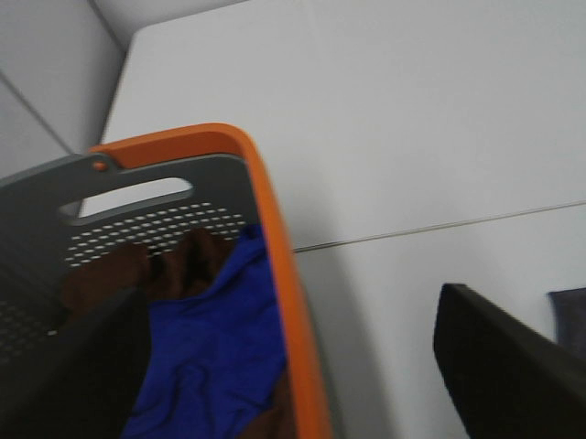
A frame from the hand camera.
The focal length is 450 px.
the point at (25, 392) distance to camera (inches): 2.8
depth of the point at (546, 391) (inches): 2.9
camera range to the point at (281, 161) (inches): 22.7
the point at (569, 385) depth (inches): 2.9
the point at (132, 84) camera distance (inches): 31.1
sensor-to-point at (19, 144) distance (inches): 21.6
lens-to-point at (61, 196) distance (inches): 14.5
